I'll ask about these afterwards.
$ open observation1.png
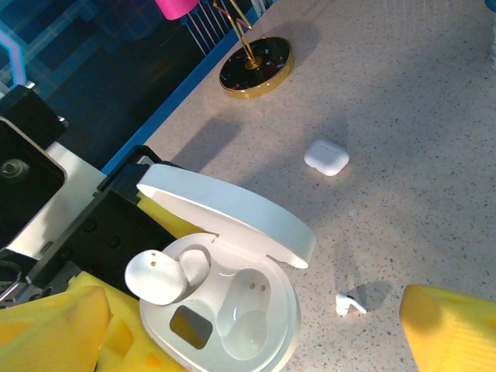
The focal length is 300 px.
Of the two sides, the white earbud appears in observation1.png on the right.
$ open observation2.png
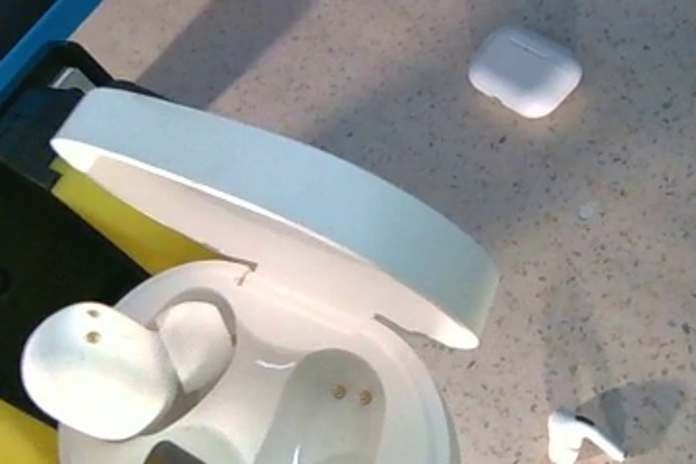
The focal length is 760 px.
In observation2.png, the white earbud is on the right.
